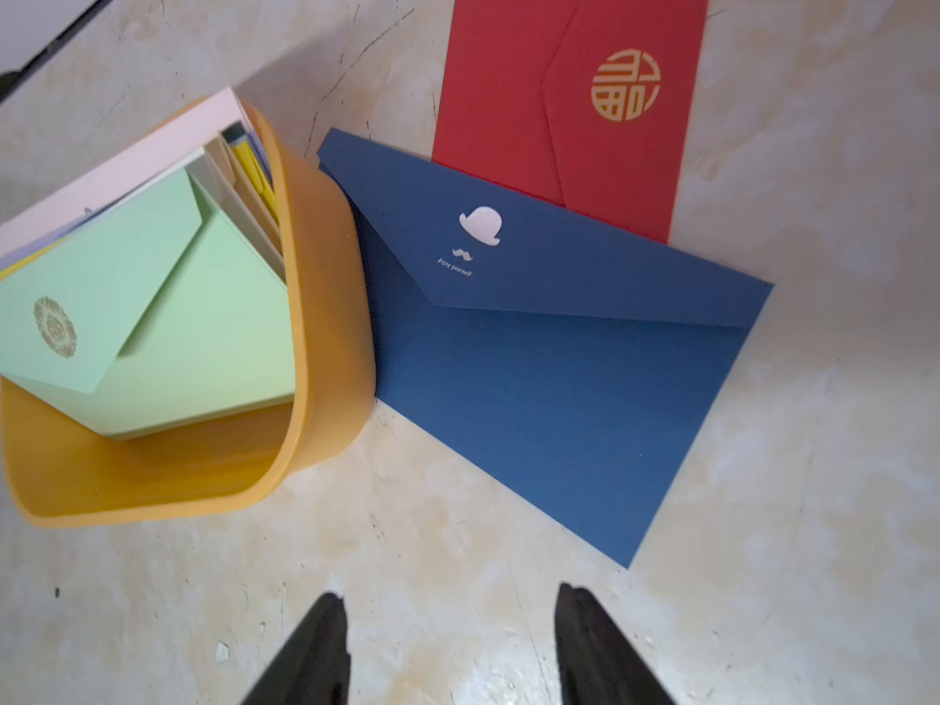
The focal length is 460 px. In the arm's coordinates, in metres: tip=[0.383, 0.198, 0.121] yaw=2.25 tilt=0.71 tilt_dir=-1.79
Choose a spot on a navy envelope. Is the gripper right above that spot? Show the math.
Navy envelope: pixel (556, 344)
Where the gripper would land: (576, 504)
Offset right in the picture ≈ -0.007 m
Offset up in the picture ≈ 0.062 m
Picture right, in the arm's axes = (cos(yaw), sin(yaw)) = (cos(2.25), sin(2.25)) = (-0.628, 0.778)
Picture up, in the arm's axes = (-sin(yaw), cos(yaw)) = (-0.778, -0.628)
Move = offset right × picture right + offset up × picture up = -0.007 × (-0.628, 0.778) + 0.062 × (-0.778, -0.628) = (-0.044, -0.044) m
Goal = tip + move = (0.383, 0.198) + (-0.044, -0.044) = (0.339, 0.154) m
Distance to move = √((-0.044)² + (-0.044)²) = 0.062 m
Lined up (within 0.02 m)? 0.062 ≥ 0.02, so no
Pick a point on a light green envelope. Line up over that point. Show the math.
Light green envelope: pixel (139, 327)
Where the gripper would land: (576, 504)
Offset right in the picture ≈ -0.182 m
Offset up in the picture ≈ 0.070 m
Picture right, in the arm's axes = (cos(yaw), sin(yaw)) = (cos(2.25), sin(2.25)) = (-0.628, 0.778)
Picture up, in the arm's axes = (-sin(yaw), cos(yaw)) = (-0.778, -0.628)
Move = offset right × picture right + offset up × picture up = -0.182 × (-0.628, 0.778) + 0.070 × (-0.778, -0.628) = (0.060, -0.186) m
Goal = tip + move = (0.383, 0.198) + (0.060, -0.186) = (0.443, 0.012) m
Distance to move = √(0.060² + (-0.186)²) = 0.195 m
Lined up already (within 0.02 m)? 0.195 ≥ 0.02, so no
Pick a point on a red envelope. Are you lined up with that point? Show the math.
Red envelope: pixel (574, 41)
Where the gripper would land: (576, 504)
Offset right in the picture ≈ 0.003 m
Offset up in the picture ≈ 0.182 m
Picture right, in the arm's axes = (cos(yaw), sin(yaw)) = (cos(2.25), sin(2.25)) = (-0.628, 0.778)
Picture up, in the arm's axes = (-sin(yaw), cos(yaw)) = (-0.778, -0.628)
Move = offset right × picture right + offset up × picture up = 0.003 × (-0.628, 0.778) + 0.182 × (-0.778, -0.628) = (-0.143, -0.112) m
Goal = tip + move = (0.383, 0.198) + (-0.143, -0.112) = (0.240, 0.086) m
Distance to move = √((-0.143)² + (-0.112)²) = 0.182 m
Lined up (within 0.02 m)? 0.182 ≥ 0.02, so no
